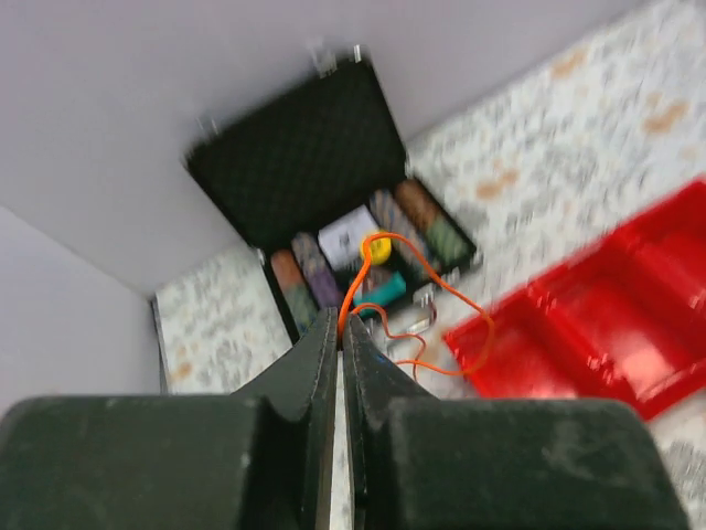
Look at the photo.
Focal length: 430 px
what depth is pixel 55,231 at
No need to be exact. Estimated at 65cm.
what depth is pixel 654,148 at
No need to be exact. Estimated at 62cm.
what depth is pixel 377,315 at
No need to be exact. Estimated at 60cm.
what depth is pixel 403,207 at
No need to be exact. Estimated at 68cm.
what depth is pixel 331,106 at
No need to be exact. Estimated at 63cm.
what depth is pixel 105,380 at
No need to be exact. Estimated at 62cm.
